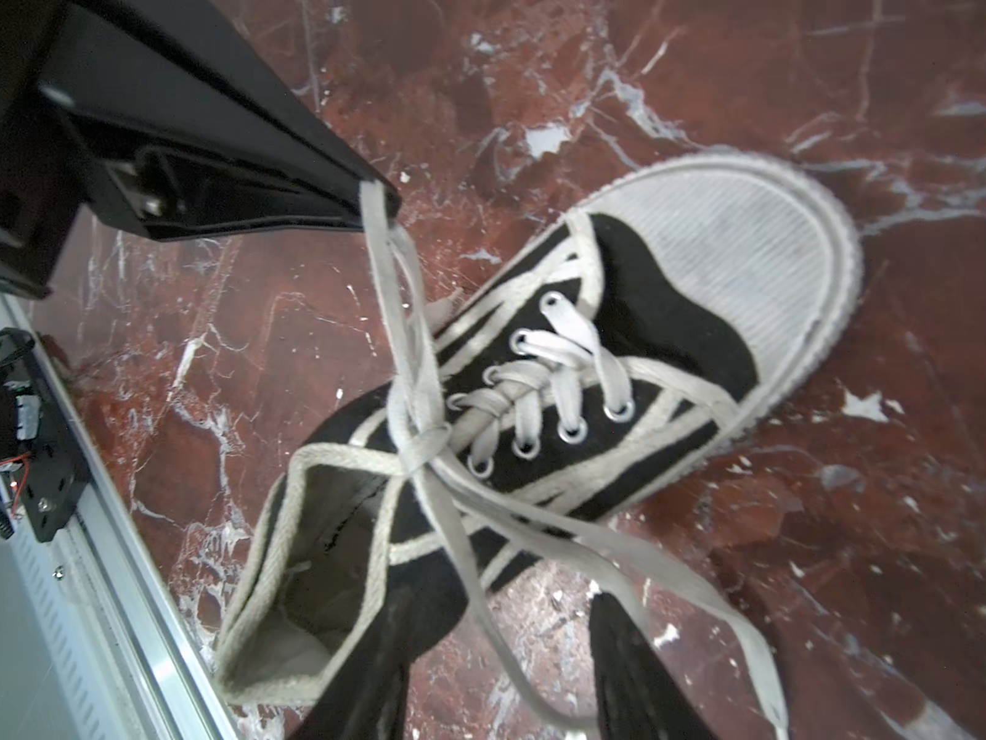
How deep is the black canvas white-soled sneaker relative to the fingertips, in the gripper's pointing direction? Use cm. Just the number.
Answer: 6
Where does the black canvas white-soled sneaker sit, left or right, with respect to the gripper?
Answer: right
What's the image-vertical offset of the black canvas white-soled sneaker from the gripper's line in the wrist camera? Use cm. Just the number. Positive means down.
Answer: -5
